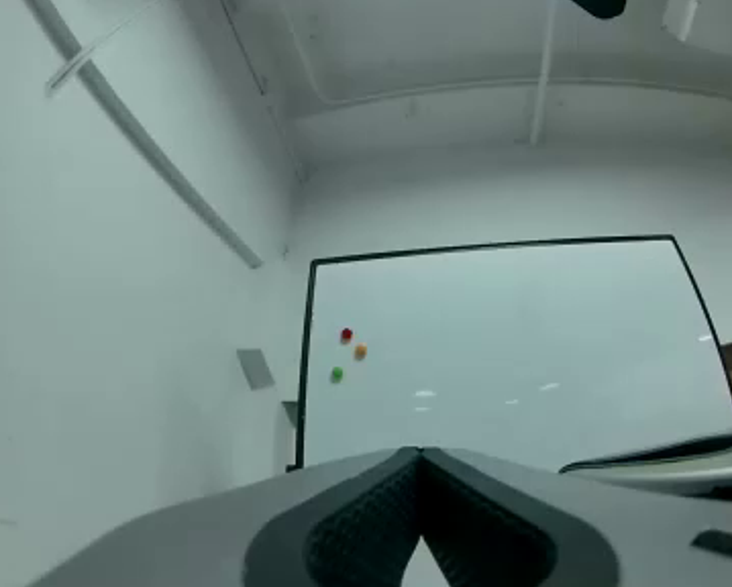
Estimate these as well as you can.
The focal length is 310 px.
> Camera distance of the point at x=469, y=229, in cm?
162.4 cm
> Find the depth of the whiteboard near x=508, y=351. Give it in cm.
66.9 cm
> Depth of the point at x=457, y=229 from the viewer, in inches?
64.7 in
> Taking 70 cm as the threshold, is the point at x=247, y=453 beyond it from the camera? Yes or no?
yes
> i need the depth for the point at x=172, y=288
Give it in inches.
43.8 in
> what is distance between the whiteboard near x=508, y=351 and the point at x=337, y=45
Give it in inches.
75.5 in
